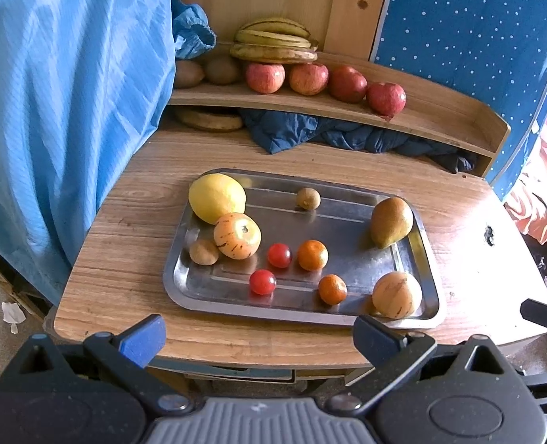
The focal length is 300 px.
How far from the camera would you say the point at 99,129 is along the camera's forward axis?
0.283 metres

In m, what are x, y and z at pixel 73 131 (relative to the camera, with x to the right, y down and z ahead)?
(-0.231, -0.111, 0.273)

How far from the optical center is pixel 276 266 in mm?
301

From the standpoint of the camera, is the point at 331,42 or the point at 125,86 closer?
the point at 125,86

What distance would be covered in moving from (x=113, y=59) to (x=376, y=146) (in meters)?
0.446

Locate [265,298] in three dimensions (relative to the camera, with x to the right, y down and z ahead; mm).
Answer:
(-7, 75, 282)

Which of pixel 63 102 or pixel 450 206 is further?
pixel 450 206

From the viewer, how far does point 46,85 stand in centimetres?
21.2

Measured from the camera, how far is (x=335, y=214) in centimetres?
37.7

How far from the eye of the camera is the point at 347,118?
45.3cm

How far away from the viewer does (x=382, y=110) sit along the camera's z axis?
0.455 metres

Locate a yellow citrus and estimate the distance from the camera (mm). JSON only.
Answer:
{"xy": [217, 197], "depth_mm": 299}

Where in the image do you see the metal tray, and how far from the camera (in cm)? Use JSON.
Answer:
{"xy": [418, 252], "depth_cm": 34.5}

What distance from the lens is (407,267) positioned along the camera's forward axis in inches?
13.14

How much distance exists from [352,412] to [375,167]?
18.31 inches

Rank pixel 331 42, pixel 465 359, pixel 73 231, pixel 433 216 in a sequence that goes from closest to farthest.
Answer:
1. pixel 465 359
2. pixel 73 231
3. pixel 433 216
4. pixel 331 42

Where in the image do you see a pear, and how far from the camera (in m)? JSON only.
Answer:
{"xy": [391, 222], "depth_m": 0.324}

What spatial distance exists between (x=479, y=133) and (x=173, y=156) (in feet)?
2.073

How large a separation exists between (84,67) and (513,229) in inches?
28.41

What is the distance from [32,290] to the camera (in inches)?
24.86
